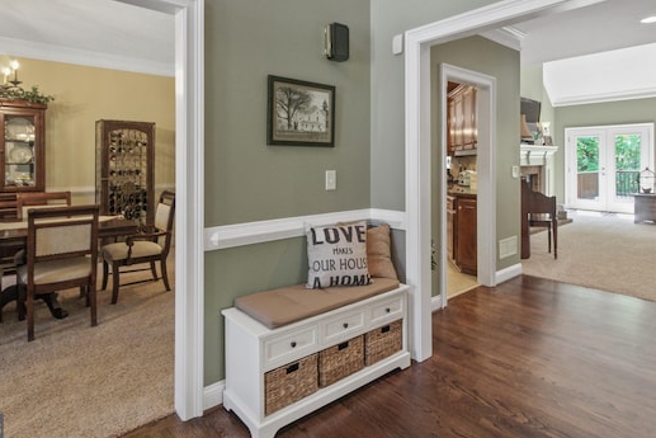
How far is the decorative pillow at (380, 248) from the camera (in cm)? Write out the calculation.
Edge pixels: (376, 225), (384, 278)
Real size ~ 37.4 cm
Size in pixels = sqrt((384 - 376)**2 + (278 - 225)**2) = 54 px
Focal length ~ 380 px
Distance = focal length * real size / size in pixels = 380 * 37.4 / 54 = 263.2 cm
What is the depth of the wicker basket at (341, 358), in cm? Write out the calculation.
Edge pixels: (363, 335), (320, 387)
Real size ~ 38.5 cm
Size in pixels = sqrt((363 - 320)**2 + (387 - 335)**2) = 67 px
Distance = focal length * real size / size in pixels = 380 * 38.5 / 67 = 218.4 cm
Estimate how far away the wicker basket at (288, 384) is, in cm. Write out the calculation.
Edge pixels: (316, 355), (265, 414)
Real size ~ 40.3 cm
Size in pixels = sqrt((316 - 265)**2 + (414 - 355)**2) = 78 px
Distance = focal length * real size / size in pixels = 380 * 40.3 / 78 = 196.3 cm
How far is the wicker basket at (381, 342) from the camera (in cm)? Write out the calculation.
Edge pixels: (400, 320), (366, 365)
Real size ~ 35.4 cm
Size in pixels = sqrt((400 - 366)**2 + (365 - 320)**2) = 56 px
Distance = focal length * real size / size in pixels = 380 * 35.4 / 56 = 240.2 cm
